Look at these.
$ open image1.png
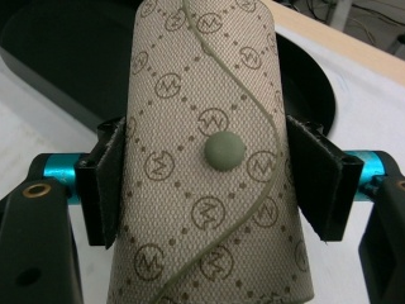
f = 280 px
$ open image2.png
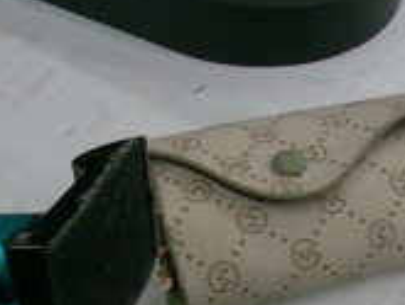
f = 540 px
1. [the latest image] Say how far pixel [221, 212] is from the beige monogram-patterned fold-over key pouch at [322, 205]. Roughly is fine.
3 centimetres
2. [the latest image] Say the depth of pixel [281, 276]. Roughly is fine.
15 centimetres
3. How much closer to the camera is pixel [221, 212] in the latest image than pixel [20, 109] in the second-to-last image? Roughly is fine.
4 centimetres
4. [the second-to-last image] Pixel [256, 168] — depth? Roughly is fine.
9 centimetres
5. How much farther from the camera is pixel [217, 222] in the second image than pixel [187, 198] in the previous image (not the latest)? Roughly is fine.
7 centimetres
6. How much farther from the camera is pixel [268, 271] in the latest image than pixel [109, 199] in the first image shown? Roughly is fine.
6 centimetres
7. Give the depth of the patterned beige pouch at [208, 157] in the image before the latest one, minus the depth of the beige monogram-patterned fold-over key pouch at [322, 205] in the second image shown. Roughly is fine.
-7 centimetres
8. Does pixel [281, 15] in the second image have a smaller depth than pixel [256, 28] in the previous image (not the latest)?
no
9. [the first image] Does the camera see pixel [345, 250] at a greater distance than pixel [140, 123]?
yes
